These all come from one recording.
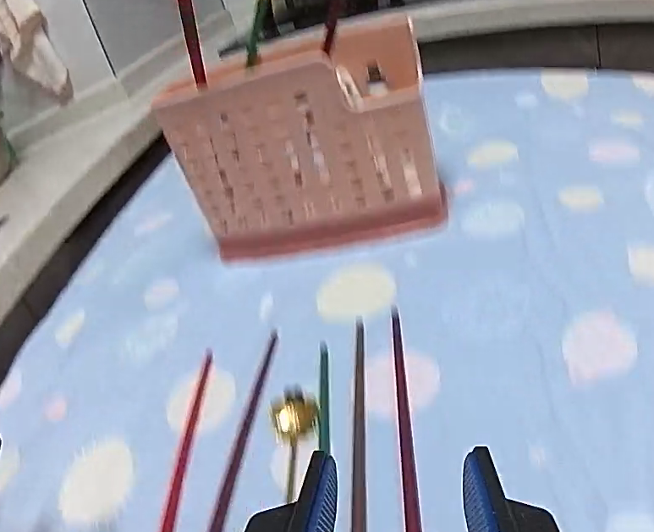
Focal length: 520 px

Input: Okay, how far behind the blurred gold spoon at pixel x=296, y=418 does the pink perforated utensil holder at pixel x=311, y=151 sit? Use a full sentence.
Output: The offset in depth of the pink perforated utensil holder at pixel x=311, y=151 relative to the blurred gold spoon at pixel x=296, y=418 is 3.4 in.
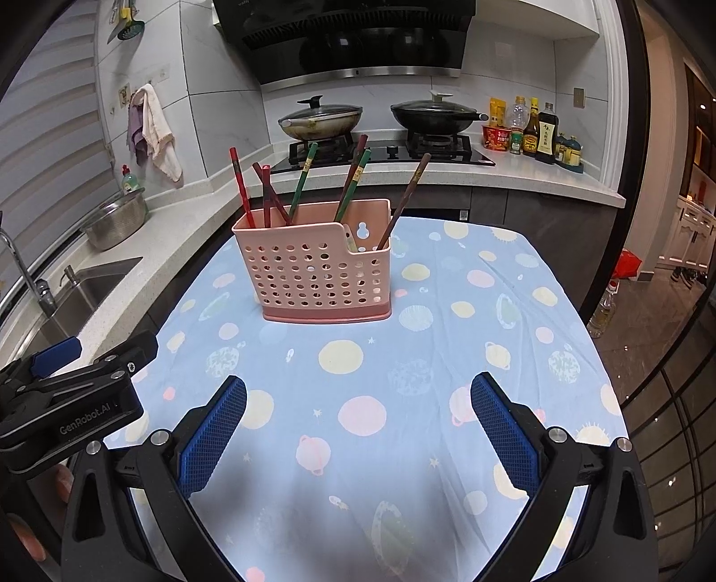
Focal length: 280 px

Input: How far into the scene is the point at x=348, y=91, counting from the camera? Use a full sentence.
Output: The estimated depth of the point at x=348, y=91 from the camera is 39.3 in.
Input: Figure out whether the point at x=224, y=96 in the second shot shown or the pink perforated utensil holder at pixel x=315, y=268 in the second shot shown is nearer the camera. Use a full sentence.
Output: From the camera's viewpoint, the closer of the pink perforated utensil holder at pixel x=315, y=268 in the second shot shown and the point at x=224, y=96 in the second shot shown is the pink perforated utensil holder at pixel x=315, y=268 in the second shot shown.
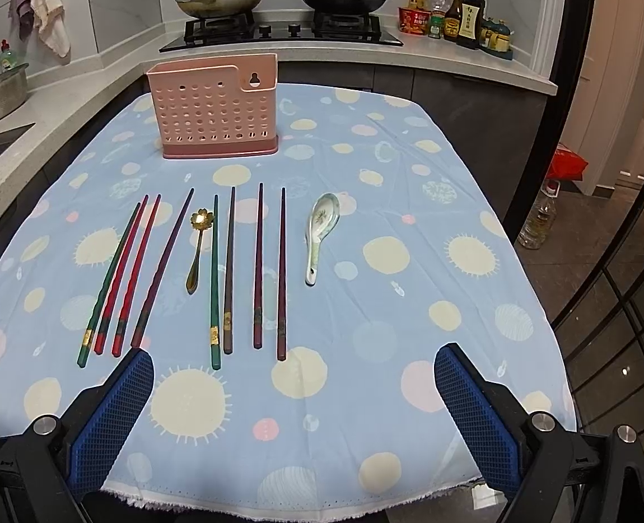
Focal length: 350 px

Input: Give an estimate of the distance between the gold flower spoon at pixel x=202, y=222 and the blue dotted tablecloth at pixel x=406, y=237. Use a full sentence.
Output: The estimated distance from the blue dotted tablecloth at pixel x=406, y=237 to the gold flower spoon at pixel x=202, y=222 is 9.3 in.
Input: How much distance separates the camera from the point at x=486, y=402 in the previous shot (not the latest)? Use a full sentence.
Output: The image puts the point at x=486, y=402 in the previous shot (not the latest) at a depth of 3.8 in.
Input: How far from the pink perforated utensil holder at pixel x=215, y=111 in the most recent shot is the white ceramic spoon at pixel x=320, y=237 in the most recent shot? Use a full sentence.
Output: The pink perforated utensil holder at pixel x=215, y=111 in the most recent shot lies at a distance from the white ceramic spoon at pixel x=320, y=237 in the most recent shot of about 9.7 in.
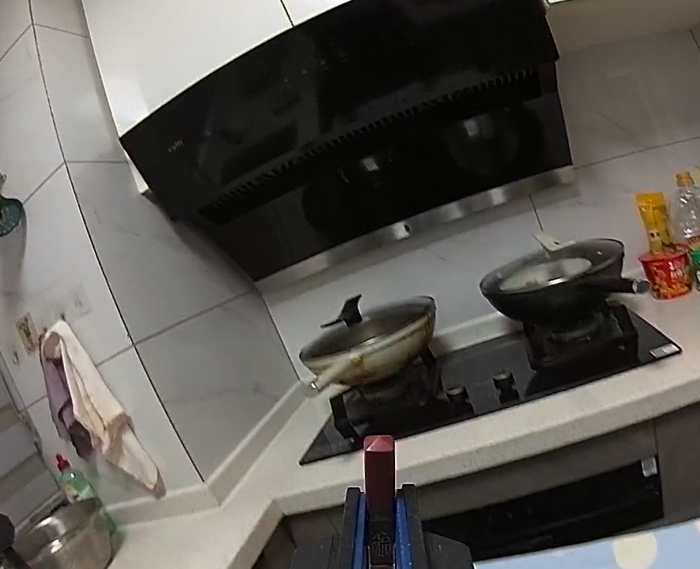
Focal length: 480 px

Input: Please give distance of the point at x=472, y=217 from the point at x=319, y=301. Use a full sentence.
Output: The distance of the point at x=472, y=217 from the point at x=319, y=301 is about 18.9 in.
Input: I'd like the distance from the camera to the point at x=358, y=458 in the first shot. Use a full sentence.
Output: The z-distance from the camera to the point at x=358, y=458 in the first shot is 9.6 in.
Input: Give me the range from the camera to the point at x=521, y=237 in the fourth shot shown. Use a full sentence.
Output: From the lens, the point at x=521, y=237 in the fourth shot shown is about 47.0 in away.
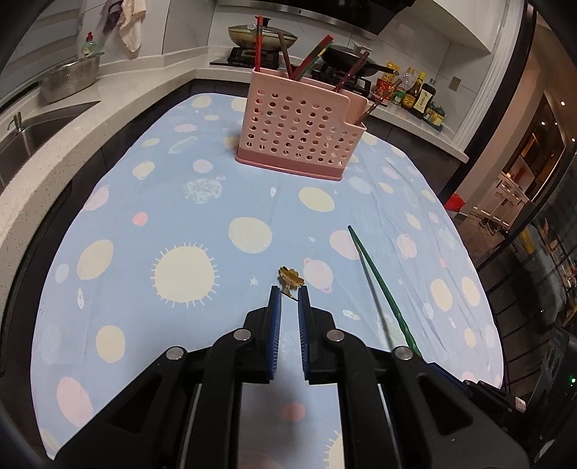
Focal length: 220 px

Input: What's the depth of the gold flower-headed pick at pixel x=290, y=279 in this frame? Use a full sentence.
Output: The camera depth at the gold flower-headed pick at pixel x=290, y=279 is 8.5 in.
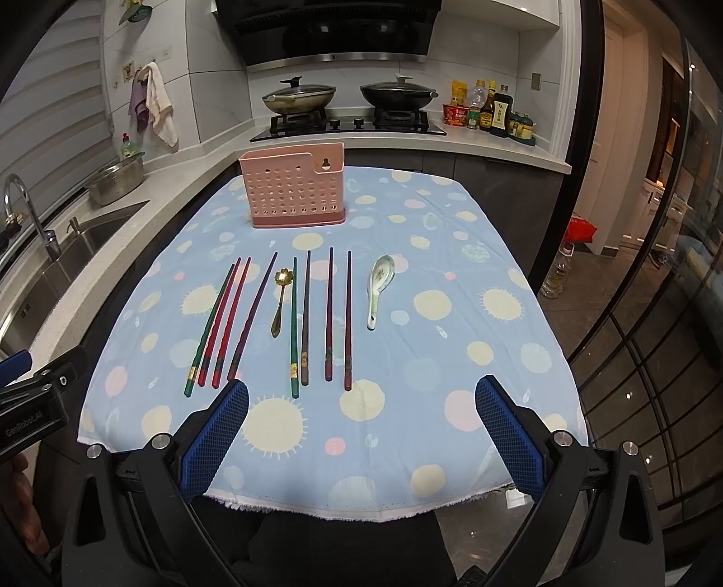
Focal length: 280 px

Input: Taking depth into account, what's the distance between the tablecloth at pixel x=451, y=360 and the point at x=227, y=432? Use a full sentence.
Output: The actual distance between the tablecloth at pixel x=451, y=360 and the point at x=227, y=432 is close to 10.4 in.
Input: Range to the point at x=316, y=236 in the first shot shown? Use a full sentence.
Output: The estimated depth of the point at x=316, y=236 in the first shot shown from the camera is 15.5 in.
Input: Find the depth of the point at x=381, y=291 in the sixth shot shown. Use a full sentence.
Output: The camera is separated from the point at x=381, y=291 in the sixth shot shown by 15.2 in.
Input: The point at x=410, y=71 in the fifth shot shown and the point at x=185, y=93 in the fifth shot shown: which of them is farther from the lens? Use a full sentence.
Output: Between the point at x=410, y=71 in the fifth shot shown and the point at x=185, y=93 in the fifth shot shown, the one lying at greater depth is the point at x=410, y=71 in the fifth shot shown.
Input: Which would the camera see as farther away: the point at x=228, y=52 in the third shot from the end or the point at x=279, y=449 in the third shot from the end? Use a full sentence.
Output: Comparing the point at x=279, y=449 in the third shot from the end and the point at x=228, y=52 in the third shot from the end, the more distant object is the point at x=279, y=449 in the third shot from the end.
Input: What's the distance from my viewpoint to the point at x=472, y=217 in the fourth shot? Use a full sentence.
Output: The image puts the point at x=472, y=217 in the fourth shot at a depth of 48.0 in.
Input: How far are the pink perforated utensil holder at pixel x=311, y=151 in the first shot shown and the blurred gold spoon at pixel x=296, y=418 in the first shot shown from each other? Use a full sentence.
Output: The Euclidean distance from the pink perforated utensil holder at pixel x=311, y=151 in the first shot shown to the blurred gold spoon at pixel x=296, y=418 in the first shot shown measures 7.0 in.
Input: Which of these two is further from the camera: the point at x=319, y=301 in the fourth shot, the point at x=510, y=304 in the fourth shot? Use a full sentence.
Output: Of the point at x=319, y=301 in the fourth shot and the point at x=510, y=304 in the fourth shot, the one with the larger depth is the point at x=319, y=301 in the fourth shot.
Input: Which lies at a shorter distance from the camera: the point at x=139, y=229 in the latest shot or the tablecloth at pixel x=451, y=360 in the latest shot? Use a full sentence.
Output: Of the tablecloth at pixel x=451, y=360 in the latest shot and the point at x=139, y=229 in the latest shot, the one nearer the lens is the tablecloth at pixel x=451, y=360 in the latest shot.
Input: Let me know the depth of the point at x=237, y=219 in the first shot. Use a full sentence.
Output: In camera coordinates, the point at x=237, y=219 in the first shot has a depth of 15.8 in.
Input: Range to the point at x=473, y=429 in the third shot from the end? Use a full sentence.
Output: The depth of the point at x=473, y=429 in the third shot from the end is 29.8 in.
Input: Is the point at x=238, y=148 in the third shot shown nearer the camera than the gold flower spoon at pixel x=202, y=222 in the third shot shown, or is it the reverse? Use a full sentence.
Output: Of the point at x=238, y=148 in the third shot shown and the gold flower spoon at pixel x=202, y=222 in the third shot shown, the one in front from the camera's view is the gold flower spoon at pixel x=202, y=222 in the third shot shown.
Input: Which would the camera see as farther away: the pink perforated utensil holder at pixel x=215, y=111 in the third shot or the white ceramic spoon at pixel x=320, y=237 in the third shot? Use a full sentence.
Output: Of the pink perforated utensil holder at pixel x=215, y=111 in the third shot and the white ceramic spoon at pixel x=320, y=237 in the third shot, the more remote from the camera is the pink perforated utensil holder.
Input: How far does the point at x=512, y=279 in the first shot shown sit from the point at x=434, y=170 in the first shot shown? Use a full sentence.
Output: The distance from the point at x=434, y=170 in the first shot shown to the point at x=512, y=279 in the first shot shown is 3.9 in.
